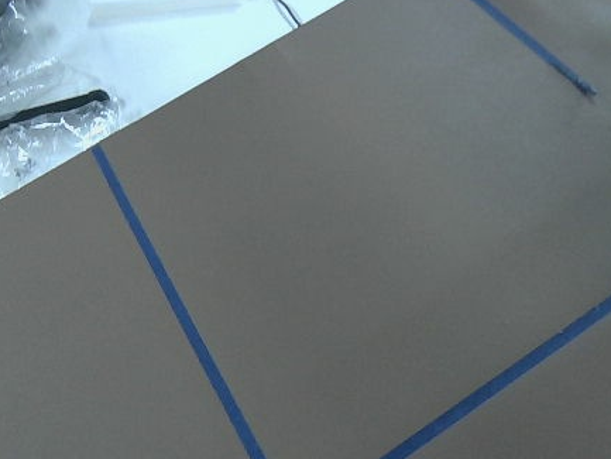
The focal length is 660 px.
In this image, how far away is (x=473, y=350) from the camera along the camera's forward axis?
490 millimetres

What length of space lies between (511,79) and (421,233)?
18.2 centimetres

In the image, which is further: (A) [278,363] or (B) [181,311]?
(B) [181,311]

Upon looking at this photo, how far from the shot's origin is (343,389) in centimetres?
49.4

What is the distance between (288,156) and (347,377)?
0.702 feet

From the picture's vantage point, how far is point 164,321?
545mm

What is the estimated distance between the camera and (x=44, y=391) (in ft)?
1.749

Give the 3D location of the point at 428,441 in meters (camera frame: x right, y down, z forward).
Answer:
(0.087, 0.149, 0.466)

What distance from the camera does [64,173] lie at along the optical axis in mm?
638

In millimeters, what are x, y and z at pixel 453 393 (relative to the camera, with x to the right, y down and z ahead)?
(107, 119, 478)

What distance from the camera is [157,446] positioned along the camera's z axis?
0.496 metres

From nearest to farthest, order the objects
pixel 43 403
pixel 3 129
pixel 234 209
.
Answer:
pixel 43 403 → pixel 234 209 → pixel 3 129

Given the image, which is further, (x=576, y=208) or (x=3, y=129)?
(x=3, y=129)

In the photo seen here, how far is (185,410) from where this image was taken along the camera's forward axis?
50.7 centimetres

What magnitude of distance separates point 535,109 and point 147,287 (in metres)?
0.375

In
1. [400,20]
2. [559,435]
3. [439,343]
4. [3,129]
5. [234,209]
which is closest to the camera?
[559,435]

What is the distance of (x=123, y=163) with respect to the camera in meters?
0.632

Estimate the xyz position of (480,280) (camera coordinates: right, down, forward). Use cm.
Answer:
(13.7, 4.0, 51.5)

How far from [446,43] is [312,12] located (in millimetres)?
262

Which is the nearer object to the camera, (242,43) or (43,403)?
(43,403)

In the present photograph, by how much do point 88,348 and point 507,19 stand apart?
1.619 ft

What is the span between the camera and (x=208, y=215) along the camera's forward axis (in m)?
0.588

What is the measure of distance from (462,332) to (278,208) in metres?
0.190
